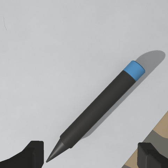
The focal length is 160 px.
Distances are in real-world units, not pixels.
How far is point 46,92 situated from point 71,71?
1.51 inches

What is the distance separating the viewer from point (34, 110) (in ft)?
0.613

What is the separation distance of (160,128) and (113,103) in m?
0.069

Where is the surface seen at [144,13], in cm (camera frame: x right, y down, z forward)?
(6.6, -7.7, 17.0)

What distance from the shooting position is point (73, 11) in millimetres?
174

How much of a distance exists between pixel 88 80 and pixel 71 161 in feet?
0.327

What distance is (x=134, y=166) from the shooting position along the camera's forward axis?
18.8 centimetres

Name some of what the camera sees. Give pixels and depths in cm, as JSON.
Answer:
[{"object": "marker", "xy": [98, 108], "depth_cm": 16.3}]

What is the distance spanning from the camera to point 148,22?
6.71 inches

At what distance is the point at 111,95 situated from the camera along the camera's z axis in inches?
6.35

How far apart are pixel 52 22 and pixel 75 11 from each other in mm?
28

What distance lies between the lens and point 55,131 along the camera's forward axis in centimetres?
18.8

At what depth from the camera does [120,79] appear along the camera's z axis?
16.1 centimetres

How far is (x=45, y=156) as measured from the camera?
0.629ft

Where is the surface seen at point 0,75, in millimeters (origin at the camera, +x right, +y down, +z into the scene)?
(-96, -10, 185)
